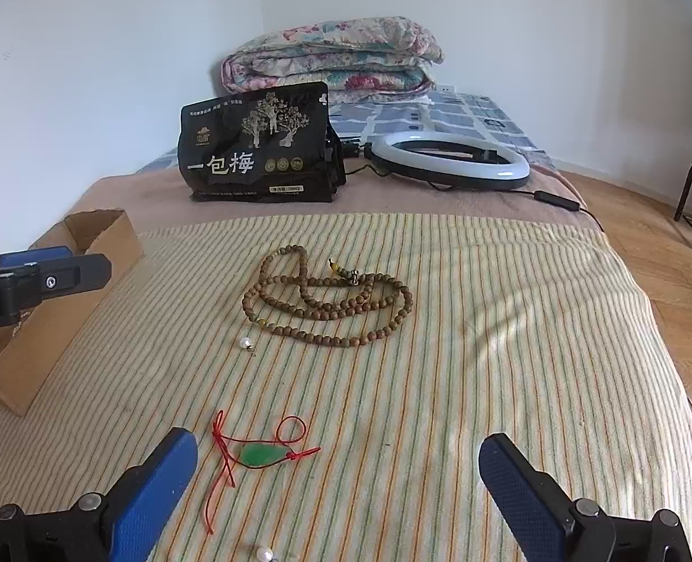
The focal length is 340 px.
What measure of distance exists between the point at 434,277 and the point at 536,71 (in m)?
1.544

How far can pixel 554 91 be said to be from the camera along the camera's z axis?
120.6 cm

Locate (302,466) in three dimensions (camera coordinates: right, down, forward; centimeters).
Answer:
(-2.5, 10.4, 17.2)

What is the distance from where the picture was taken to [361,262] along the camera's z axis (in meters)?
0.306

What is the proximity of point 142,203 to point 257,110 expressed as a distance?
0.282 m

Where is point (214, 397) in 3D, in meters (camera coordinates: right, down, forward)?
(-0.089, 0.077, 0.210)

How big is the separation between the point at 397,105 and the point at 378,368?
1.015m

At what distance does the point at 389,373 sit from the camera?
217 millimetres

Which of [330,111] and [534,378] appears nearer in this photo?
[534,378]

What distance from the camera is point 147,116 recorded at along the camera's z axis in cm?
78.6

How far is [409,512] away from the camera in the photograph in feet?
0.480

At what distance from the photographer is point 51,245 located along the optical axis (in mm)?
356

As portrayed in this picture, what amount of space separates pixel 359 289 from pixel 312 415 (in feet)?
0.381

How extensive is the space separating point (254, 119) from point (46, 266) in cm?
35.5

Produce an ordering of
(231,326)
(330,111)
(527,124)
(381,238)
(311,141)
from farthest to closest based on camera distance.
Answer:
(527,124) → (330,111) → (311,141) → (381,238) → (231,326)

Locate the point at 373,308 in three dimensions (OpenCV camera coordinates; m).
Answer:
(0.021, 0.021, 0.263)

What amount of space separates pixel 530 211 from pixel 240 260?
34.9 cm

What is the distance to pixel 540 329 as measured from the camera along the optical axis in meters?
0.236

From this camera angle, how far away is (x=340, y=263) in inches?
12.21

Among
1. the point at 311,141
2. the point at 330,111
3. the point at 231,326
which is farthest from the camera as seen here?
the point at 330,111

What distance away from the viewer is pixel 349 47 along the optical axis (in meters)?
0.924

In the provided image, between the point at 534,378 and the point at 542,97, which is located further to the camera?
the point at 542,97

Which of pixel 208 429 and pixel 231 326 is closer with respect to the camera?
pixel 208 429
